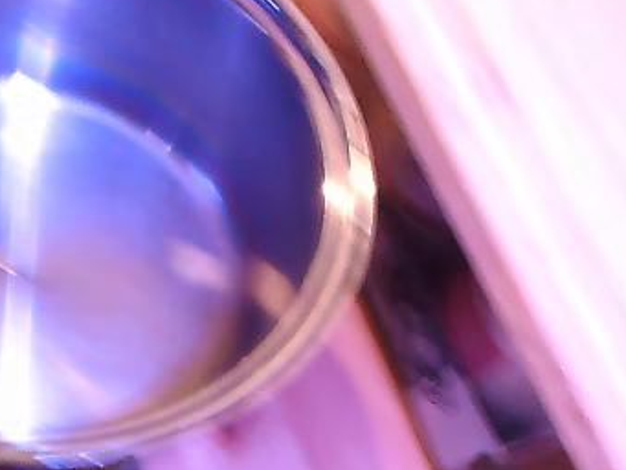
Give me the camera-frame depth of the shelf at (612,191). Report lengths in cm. Around 36.4 cm.
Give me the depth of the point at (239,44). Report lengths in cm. Around 37.6 cm.
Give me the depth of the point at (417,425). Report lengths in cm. Around 43.1 cm.
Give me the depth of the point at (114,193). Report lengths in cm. Around 42.7 cm.
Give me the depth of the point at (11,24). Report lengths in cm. Around 39.9 cm.
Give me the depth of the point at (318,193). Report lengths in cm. Around 34.7 cm.
